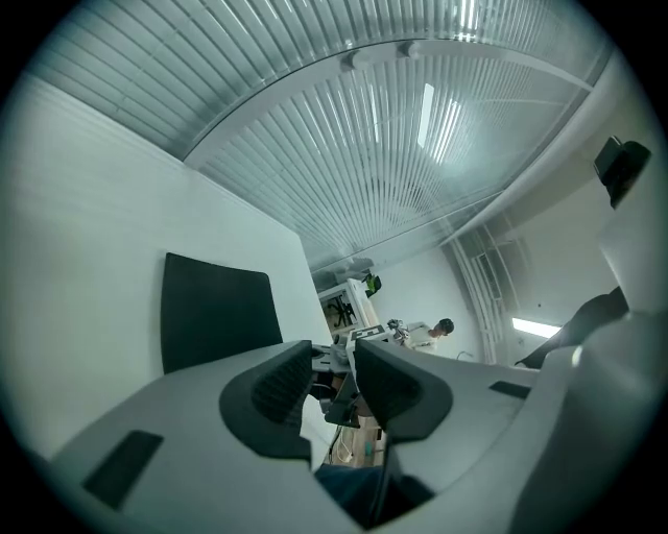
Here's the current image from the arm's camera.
* **point (462, 348) observed depth:** 3.36 meters.
* **point (440, 281) vs point (452, 242) nearer:** Point (452, 242).
* **greater camera distance (point (458, 237), point (431, 306)):** Point (431, 306).
* **point (455, 269) z-depth:** 3.44 meters.
